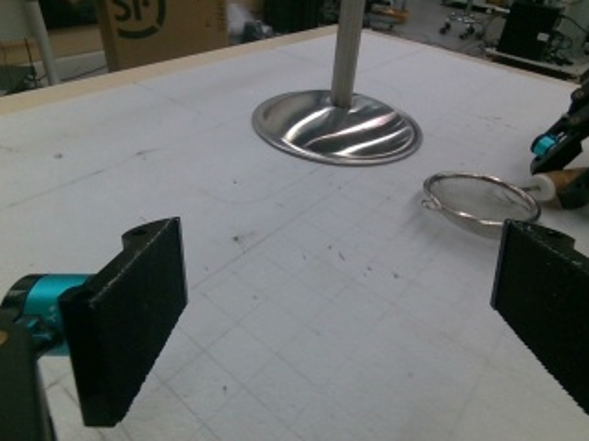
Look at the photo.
- depth reading for the spot at (391, 322) (inches): 7.3
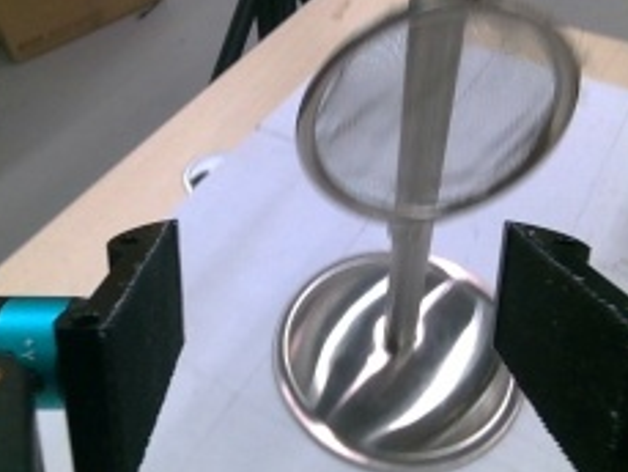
- depth reading for the strainer at (440, 105) (inches): 8.6
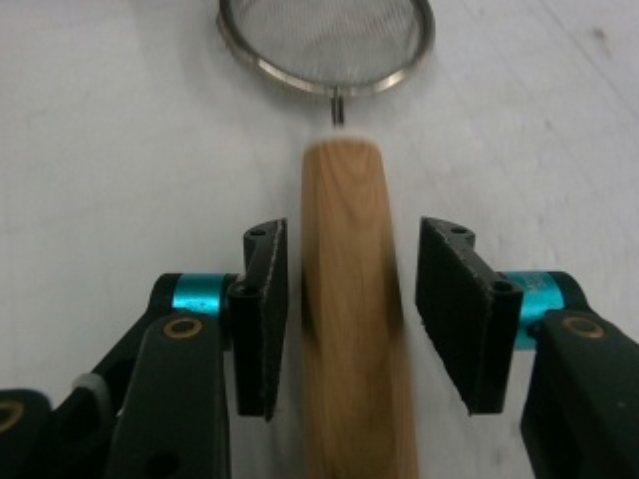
- depth reading for the wooden handle at (350, 330) (inches): 3.4
